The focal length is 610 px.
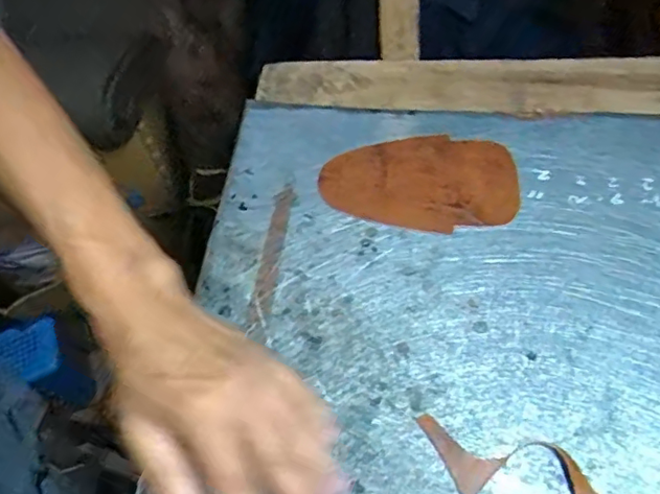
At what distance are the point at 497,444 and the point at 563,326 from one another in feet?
0.337

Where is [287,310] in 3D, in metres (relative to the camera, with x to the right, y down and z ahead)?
(-0.032, 0.048, 0.459)

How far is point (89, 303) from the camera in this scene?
0.350m

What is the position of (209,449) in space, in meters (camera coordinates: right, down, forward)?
(-0.062, 0.105, 0.319)

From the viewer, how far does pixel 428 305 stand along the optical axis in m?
0.452

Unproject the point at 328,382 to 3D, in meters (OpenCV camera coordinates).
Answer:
(-0.001, 0.093, 0.421)

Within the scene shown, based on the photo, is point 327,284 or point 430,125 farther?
point 430,125

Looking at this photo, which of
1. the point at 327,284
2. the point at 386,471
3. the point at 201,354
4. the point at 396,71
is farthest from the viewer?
the point at 396,71

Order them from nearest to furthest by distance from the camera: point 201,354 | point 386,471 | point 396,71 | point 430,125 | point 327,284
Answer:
point 201,354 → point 386,471 → point 327,284 → point 430,125 → point 396,71

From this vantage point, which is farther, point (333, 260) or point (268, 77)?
point (268, 77)

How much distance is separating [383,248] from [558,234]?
5.43 inches

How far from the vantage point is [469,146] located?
0.530 meters

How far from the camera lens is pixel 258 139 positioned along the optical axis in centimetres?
55.9

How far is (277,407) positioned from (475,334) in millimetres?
162

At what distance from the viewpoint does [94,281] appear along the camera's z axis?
34.7 centimetres

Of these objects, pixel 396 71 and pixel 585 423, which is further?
pixel 396 71

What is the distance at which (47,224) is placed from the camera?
1.141 ft

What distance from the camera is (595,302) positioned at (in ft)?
1.440

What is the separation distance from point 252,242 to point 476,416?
22.1 centimetres

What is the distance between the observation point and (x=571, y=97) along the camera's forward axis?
22.23 inches

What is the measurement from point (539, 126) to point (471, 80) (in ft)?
0.300

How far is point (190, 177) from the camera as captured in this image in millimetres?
1048

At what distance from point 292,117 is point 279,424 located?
1.058 feet
